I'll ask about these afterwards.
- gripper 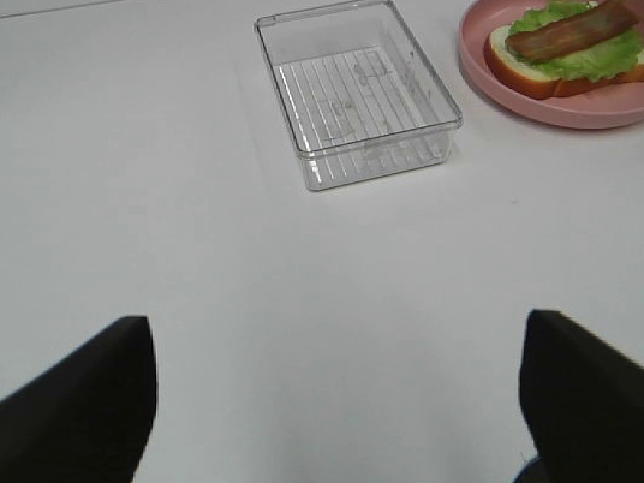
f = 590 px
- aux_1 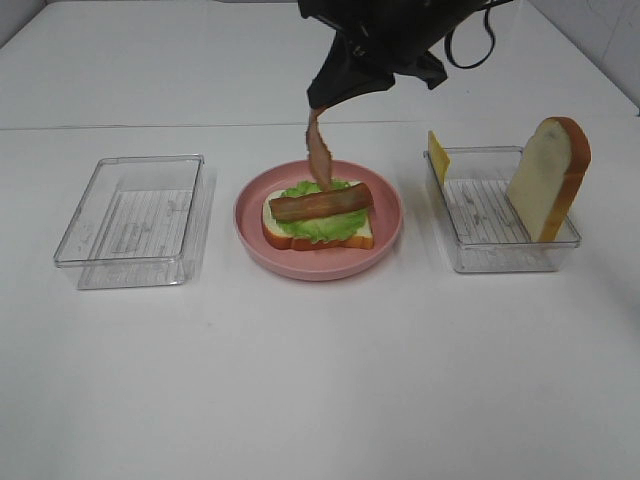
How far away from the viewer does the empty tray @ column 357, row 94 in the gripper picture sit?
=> around 54.5 centimetres
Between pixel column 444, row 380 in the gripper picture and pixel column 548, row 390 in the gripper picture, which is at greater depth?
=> pixel column 444, row 380 in the gripper picture
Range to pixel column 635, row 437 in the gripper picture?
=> around 8.2 centimetres
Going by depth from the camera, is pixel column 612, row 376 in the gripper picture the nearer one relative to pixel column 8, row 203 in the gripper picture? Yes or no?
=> yes
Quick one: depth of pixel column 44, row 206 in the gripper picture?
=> around 47.6 centimetres
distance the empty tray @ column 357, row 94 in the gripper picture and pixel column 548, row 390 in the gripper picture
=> around 46.5 centimetres
